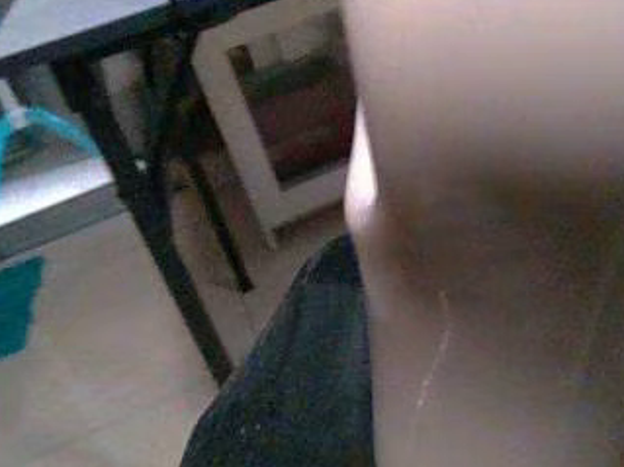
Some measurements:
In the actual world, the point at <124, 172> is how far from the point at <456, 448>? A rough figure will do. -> 75cm.
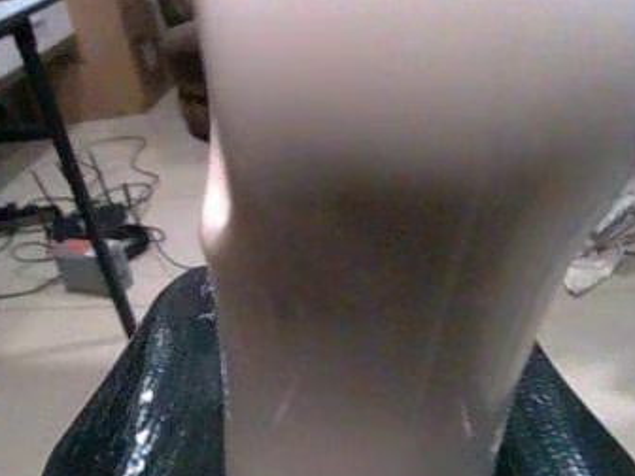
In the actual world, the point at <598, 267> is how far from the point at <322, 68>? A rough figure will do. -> 135cm.
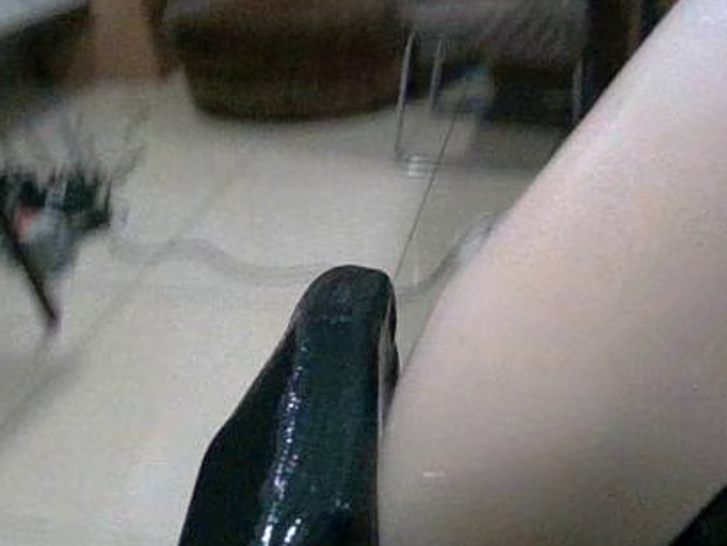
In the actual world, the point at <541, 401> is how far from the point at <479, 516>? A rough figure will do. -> 1cm.
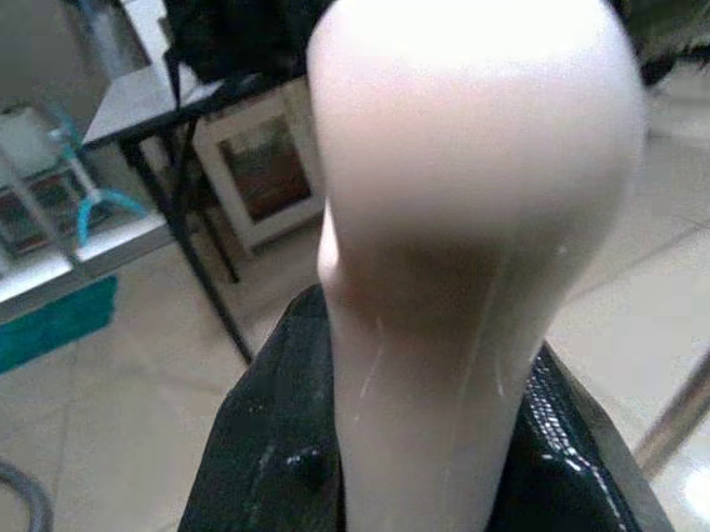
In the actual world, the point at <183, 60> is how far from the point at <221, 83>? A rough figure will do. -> 7cm.
